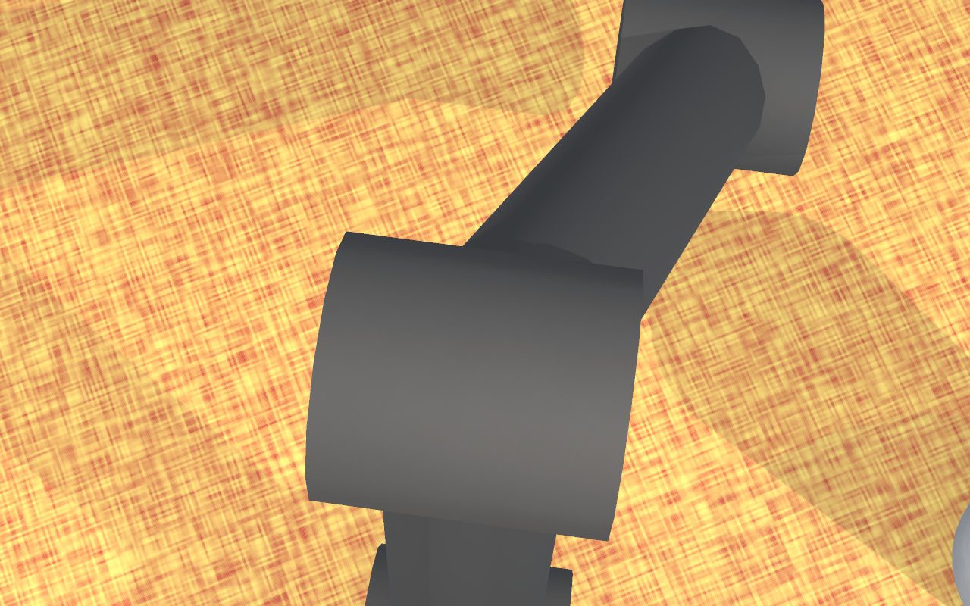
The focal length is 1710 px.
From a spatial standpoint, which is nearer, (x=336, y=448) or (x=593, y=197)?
(x=336, y=448)

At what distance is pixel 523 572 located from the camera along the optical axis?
499mm

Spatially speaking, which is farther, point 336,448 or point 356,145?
point 356,145

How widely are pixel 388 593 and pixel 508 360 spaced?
0.251 meters

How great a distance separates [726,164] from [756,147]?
73 mm

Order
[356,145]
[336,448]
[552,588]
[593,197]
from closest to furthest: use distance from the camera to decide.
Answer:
1. [336,448]
2. [593,197]
3. [552,588]
4. [356,145]

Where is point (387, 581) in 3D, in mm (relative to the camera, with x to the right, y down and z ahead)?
(-36, 102, 630)

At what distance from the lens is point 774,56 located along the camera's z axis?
629 mm

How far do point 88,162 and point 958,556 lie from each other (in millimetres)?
444

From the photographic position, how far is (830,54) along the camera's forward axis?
84.1 centimetres

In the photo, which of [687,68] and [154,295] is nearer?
[687,68]

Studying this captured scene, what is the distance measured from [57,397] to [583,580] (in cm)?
25.6

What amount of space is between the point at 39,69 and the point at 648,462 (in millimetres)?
351

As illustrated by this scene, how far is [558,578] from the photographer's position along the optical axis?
641 mm

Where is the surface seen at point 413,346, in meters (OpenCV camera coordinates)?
(-0.017, 0.010, 0.398)

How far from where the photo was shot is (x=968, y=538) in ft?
2.452

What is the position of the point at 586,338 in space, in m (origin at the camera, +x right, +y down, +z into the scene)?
(0.023, 0.008, 0.398)

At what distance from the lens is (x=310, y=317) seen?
804 mm

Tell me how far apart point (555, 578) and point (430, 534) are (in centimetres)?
18.9

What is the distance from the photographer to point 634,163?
50.8 cm

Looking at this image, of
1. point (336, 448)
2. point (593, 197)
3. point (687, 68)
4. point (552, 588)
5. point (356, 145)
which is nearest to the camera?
point (336, 448)

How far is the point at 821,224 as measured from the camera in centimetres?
81.6

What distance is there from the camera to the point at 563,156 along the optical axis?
50.8cm
